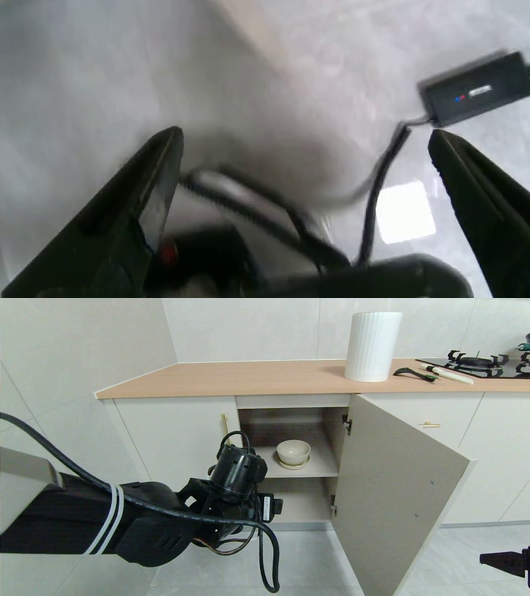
Pixel x=442, y=49 is at a depth of 71.3 centimetres.
Looking at the black power adapter at x=476, y=88 and pixel x=117, y=118, what sits nearer the lens is the black power adapter at x=476, y=88.
Of pixel x=87, y=77 and pixel x=513, y=109, the more remote from the camera is pixel x=87, y=77.
In this image, the depth of pixel x=282, y=123 is roughly 75.1 centimetres.
From where the picture was taken, pixel x=202, y=128 is about 79.0 centimetres away.
Measured from the camera, pixel x=330, y=132 is 73.8 centimetres away.
